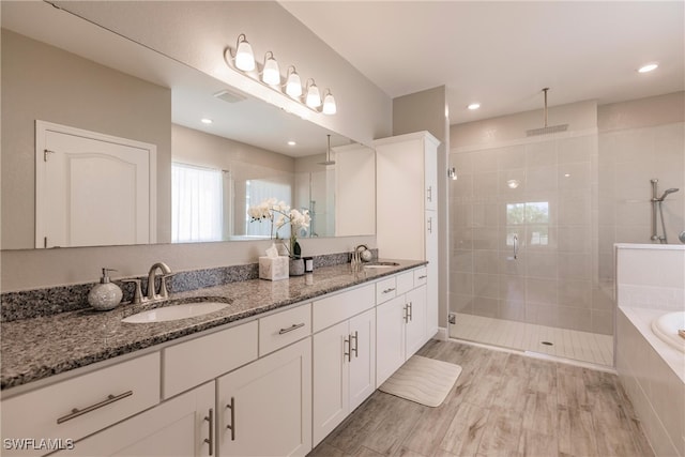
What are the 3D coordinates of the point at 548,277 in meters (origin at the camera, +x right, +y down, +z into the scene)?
(2.39, 0.57, 3.52)

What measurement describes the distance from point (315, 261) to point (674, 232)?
369cm

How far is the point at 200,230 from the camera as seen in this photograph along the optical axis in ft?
5.10

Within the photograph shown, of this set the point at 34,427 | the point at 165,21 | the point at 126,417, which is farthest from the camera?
the point at 165,21

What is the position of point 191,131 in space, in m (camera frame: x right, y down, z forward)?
(-0.77, -0.49, 1.53)

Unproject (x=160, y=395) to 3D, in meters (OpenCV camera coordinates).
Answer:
(-0.52, 0.47, 0.86)

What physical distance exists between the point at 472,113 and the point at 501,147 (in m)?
0.55

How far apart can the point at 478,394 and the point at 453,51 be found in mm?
2642

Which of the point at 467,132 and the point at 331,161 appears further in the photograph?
the point at 467,132

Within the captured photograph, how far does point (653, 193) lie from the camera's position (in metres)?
3.17

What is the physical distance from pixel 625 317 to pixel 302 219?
2.46 m

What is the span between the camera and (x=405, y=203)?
286 cm

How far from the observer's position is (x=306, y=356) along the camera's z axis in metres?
1.38

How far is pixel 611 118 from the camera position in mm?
3416

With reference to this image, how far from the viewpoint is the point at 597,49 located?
2.44 m

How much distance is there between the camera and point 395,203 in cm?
291

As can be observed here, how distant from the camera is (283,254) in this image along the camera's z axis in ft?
6.66

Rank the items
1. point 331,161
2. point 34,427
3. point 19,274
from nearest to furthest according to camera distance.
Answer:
point 34,427, point 19,274, point 331,161

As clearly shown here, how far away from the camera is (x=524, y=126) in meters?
3.67

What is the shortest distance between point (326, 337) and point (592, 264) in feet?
11.0

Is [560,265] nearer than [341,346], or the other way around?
[341,346]

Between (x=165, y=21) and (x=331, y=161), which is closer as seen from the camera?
(x=165, y=21)

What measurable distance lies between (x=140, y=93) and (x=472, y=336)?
3419 millimetres
